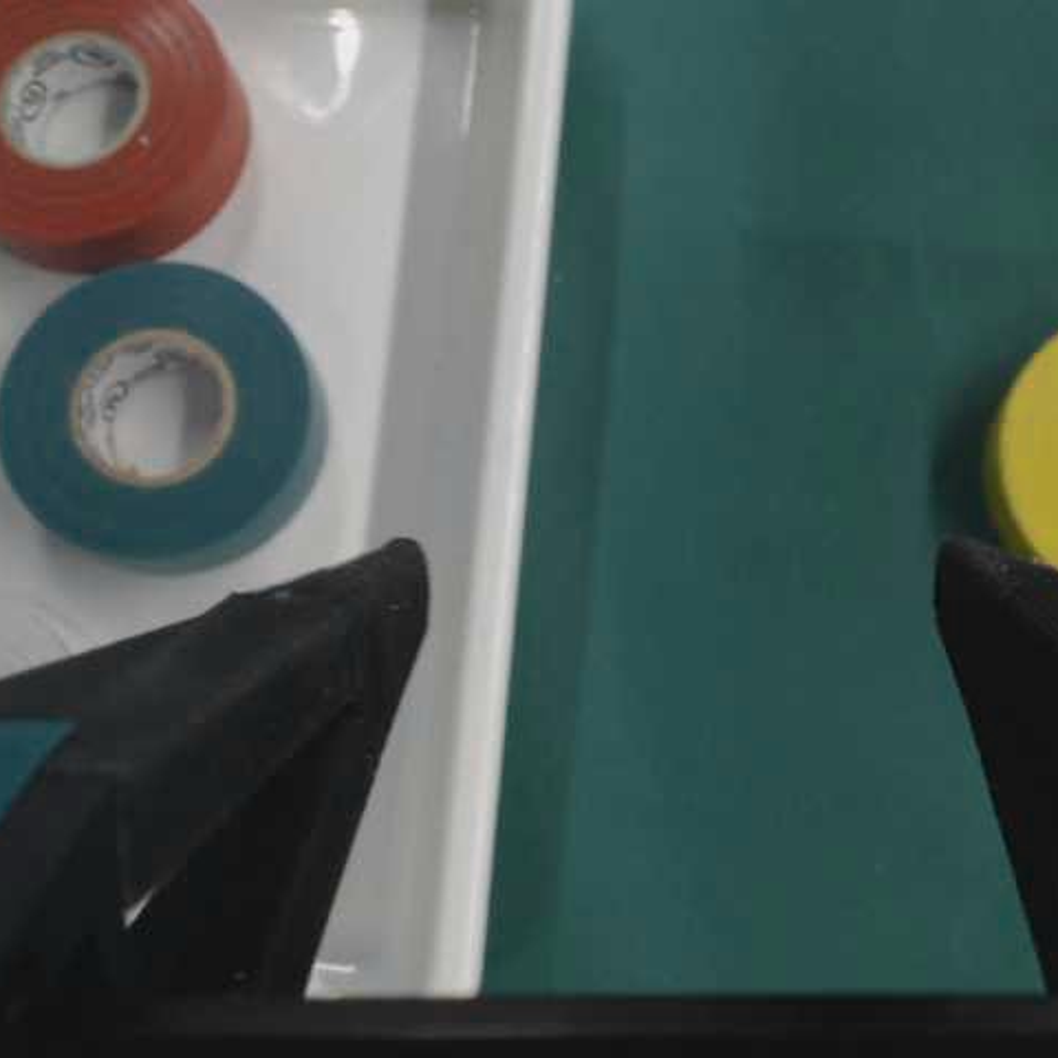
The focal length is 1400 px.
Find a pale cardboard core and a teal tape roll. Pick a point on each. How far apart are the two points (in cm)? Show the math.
Pale cardboard core: at (155, 395), depth ~ 33.5 cm
Teal tape roll: at (139, 325), depth ~ 32.0 cm
Offset in the image plane ~ 1.5 cm
Depth offset = 33.5 - 32.0 = 1.5 cm
Straight-line distance = sqrt(offset in the image plane**2 + depth offset**2) = sqrt(1.5**2 + 1.5**2) = 2.1 cm
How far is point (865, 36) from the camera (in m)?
0.361
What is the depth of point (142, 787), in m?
0.093
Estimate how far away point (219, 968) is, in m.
0.123
